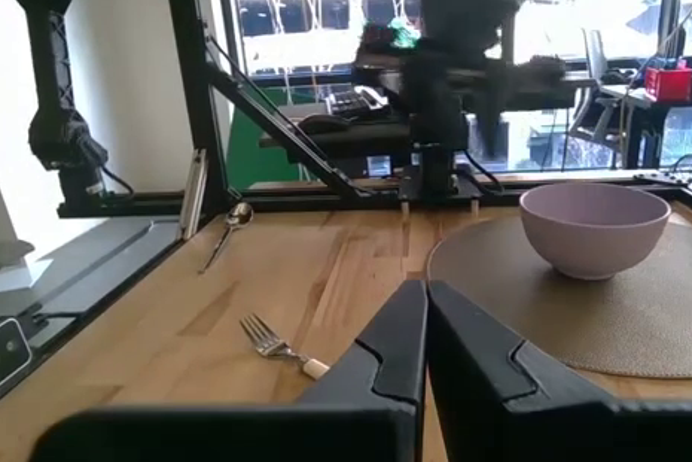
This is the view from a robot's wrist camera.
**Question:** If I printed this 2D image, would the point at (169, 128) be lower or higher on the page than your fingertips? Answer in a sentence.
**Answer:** In the 2D image, the point at (169, 128) appears higher than the fingertips.

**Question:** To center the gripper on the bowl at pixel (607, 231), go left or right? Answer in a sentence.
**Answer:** Relative to my fingers, the bowl at pixel (607, 231) is on my right.

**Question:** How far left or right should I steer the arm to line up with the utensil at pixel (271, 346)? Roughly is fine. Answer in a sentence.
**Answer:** The off-center distance of the utensil at pixel (271, 346) from the gripper centerline is 11 cm to the left.

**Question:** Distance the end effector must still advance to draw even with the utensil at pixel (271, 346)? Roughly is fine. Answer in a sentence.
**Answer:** The approach depth from the fingertips to the utensil at pixel (271, 346) is about 25 cm.

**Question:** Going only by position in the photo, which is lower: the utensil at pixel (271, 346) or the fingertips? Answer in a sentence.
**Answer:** In the photo, the utensil at pixel (271, 346) appears lower than the fingertips.

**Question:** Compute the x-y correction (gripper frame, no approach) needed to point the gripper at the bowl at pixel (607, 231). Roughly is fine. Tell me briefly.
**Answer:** You'd move 20 cm to the right and 11 cm down.

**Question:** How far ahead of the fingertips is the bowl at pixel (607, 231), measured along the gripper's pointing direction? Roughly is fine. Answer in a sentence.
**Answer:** Along the gripper's pointing direction, the bowl at pixel (607, 231) lies ahead of the fingertips by 32 cm.

